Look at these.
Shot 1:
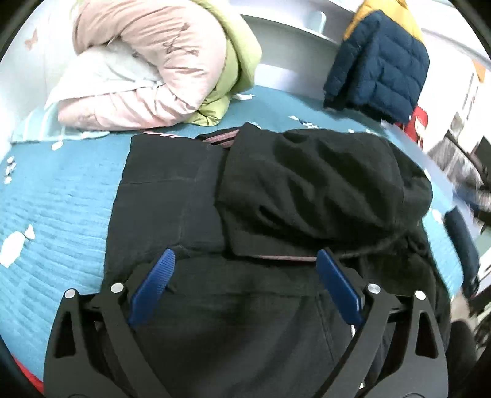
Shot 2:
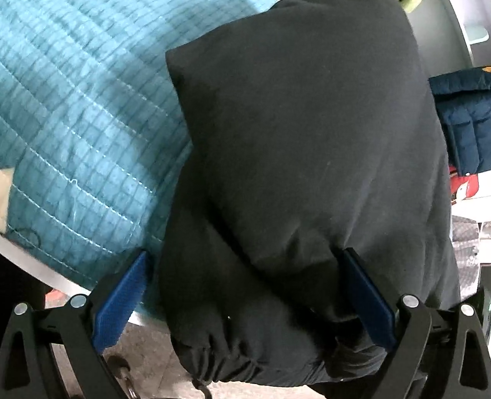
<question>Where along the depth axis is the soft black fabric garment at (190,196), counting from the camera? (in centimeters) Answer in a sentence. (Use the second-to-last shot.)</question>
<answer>In camera coordinates, the soft black fabric garment at (190,196) has a depth of 22.4 cm.</answer>
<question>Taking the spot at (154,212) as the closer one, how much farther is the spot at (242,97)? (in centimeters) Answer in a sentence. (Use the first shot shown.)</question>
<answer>Along the optical axis, the spot at (242,97) is offset behind the spot at (154,212) by 49.3 cm.</answer>
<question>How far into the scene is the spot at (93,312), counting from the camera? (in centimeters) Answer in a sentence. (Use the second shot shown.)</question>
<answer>The distance between the lens and the spot at (93,312) is 6.0 cm.</answer>
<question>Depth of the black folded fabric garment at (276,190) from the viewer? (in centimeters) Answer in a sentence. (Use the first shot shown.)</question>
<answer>The z-distance from the camera to the black folded fabric garment at (276,190) is 18.8 cm.</answer>
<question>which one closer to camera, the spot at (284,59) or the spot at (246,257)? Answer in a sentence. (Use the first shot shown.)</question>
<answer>Of the spot at (246,257) and the spot at (284,59), the one nearer the lens is the spot at (246,257).</answer>
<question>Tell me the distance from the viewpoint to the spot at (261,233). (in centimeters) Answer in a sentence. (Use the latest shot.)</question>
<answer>Relative to the camera, the spot at (261,233) sits at a depth of 9.6 cm.</answer>
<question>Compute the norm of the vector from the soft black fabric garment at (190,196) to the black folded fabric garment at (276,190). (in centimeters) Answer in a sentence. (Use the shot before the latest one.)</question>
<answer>As the crow flies, the soft black fabric garment at (190,196) to the black folded fabric garment at (276,190) is 10.5 cm.</answer>
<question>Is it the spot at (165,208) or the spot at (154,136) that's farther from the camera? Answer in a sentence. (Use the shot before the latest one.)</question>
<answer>When the spot at (165,208) and the spot at (154,136) are compared by camera distance, the farther is the spot at (154,136).</answer>
